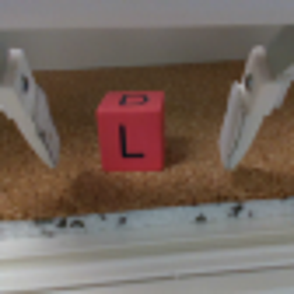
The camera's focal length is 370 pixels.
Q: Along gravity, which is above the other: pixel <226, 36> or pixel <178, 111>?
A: Pixel <226, 36>
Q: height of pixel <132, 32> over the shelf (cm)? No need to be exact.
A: 4 cm
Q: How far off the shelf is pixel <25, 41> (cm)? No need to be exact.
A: 3 cm
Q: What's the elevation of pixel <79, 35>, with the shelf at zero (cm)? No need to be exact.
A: 4 cm
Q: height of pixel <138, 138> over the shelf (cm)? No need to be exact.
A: 2 cm
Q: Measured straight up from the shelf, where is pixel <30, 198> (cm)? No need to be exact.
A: 0 cm
